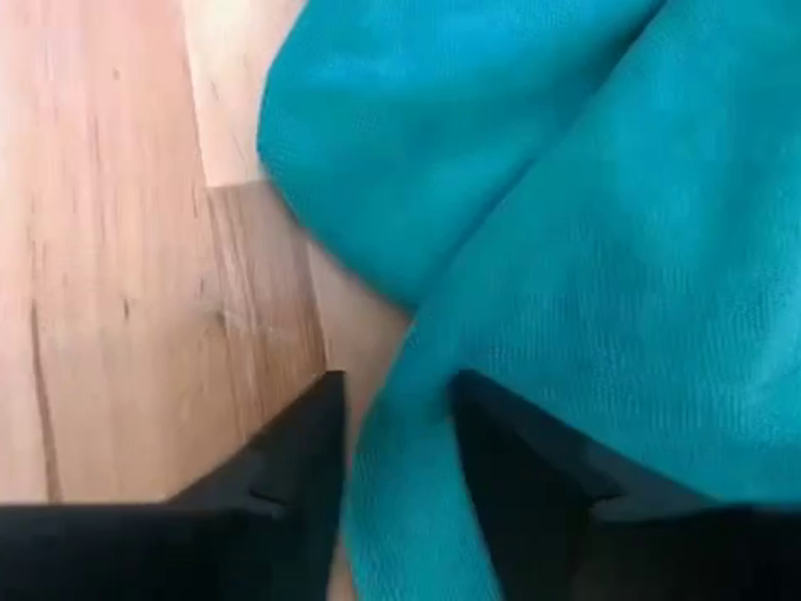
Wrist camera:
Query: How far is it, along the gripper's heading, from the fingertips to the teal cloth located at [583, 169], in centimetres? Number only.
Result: 1.6
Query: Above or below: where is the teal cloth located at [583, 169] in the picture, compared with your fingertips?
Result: above
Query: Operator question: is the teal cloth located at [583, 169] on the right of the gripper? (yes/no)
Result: yes
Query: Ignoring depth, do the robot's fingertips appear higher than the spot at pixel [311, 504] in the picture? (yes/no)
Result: yes
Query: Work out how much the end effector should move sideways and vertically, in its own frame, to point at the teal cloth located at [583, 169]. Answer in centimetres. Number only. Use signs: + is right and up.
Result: (3.6, 4.4)
